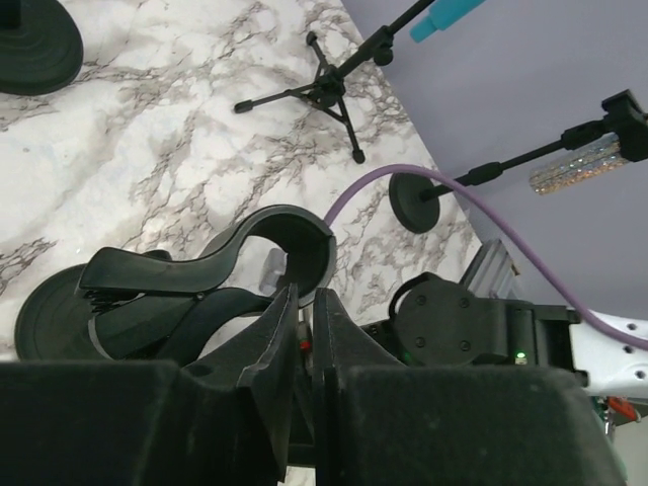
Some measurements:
finger-to-stand located at (42, 45) gap (centimeters):
36
